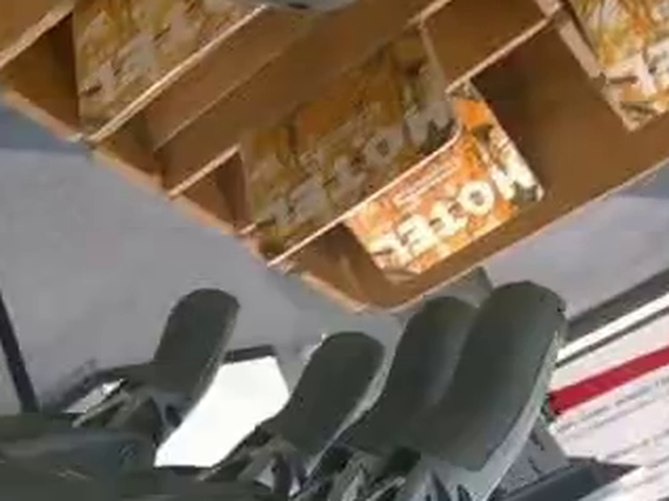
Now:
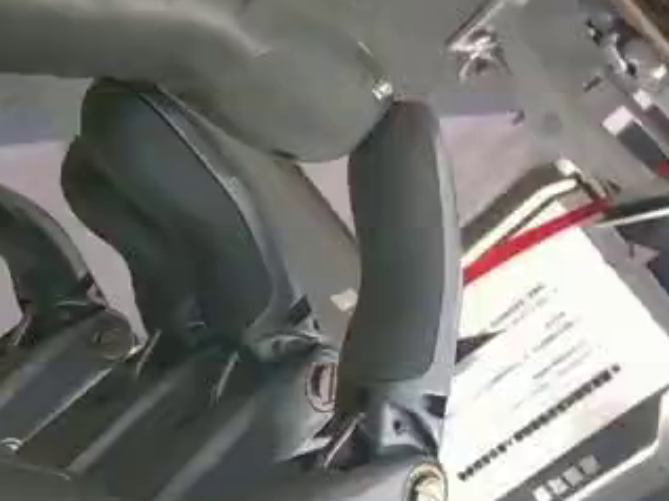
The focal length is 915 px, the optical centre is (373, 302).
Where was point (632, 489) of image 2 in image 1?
out of view
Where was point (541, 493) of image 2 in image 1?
out of view
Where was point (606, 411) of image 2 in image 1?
out of view
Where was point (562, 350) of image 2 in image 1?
out of view
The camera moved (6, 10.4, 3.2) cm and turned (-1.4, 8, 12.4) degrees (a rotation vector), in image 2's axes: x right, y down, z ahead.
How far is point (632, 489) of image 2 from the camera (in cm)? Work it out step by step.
Match in image 1: out of view, so can't triangulate
Depth by eye ≈ 688.8 cm
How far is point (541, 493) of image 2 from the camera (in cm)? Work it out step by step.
Match in image 1: out of view, so can't triangulate
Depth by eye ≈ 713.4 cm
